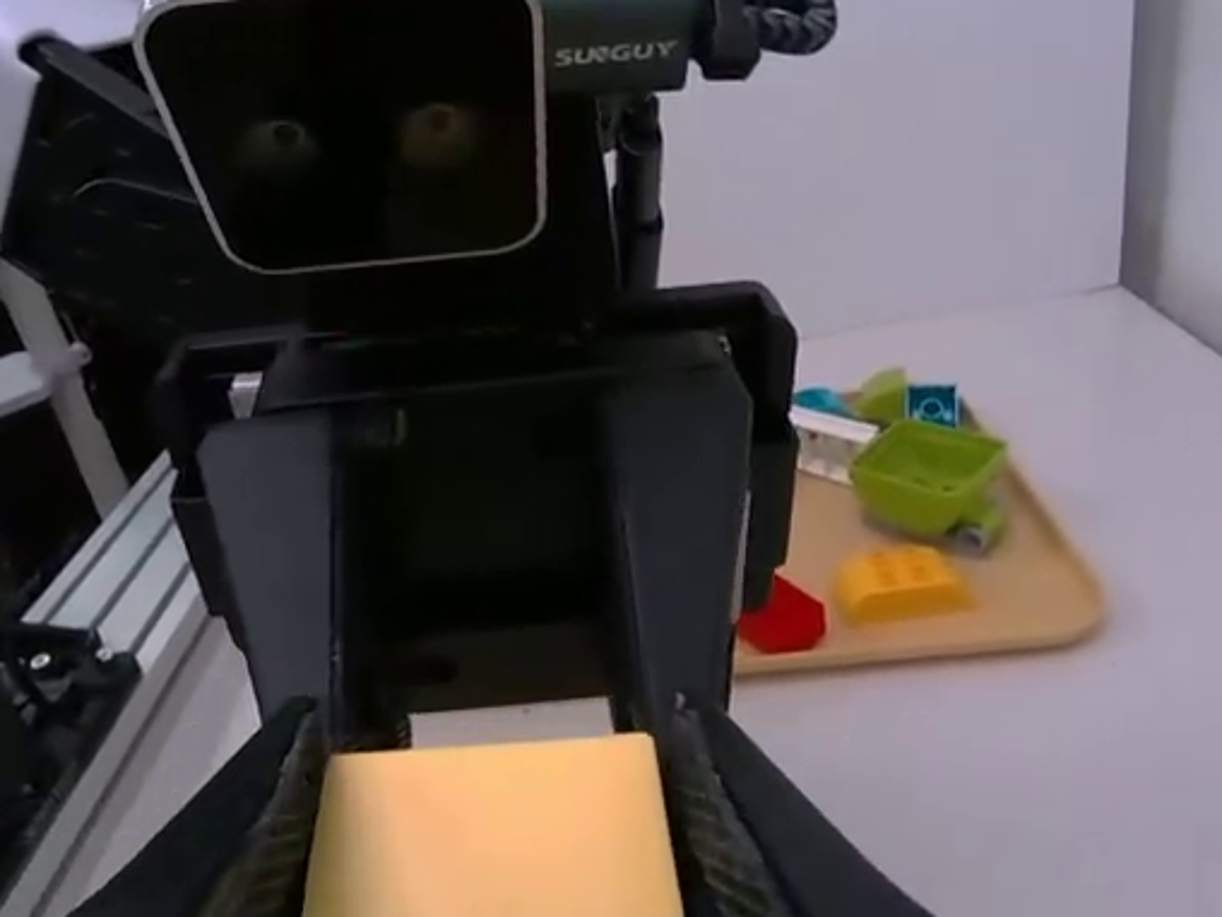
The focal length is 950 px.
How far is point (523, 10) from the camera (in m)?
0.098
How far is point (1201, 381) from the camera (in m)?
0.618
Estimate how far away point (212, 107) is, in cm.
10.6
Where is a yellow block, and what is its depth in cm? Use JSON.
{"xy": [518, 853], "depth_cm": 8.2}
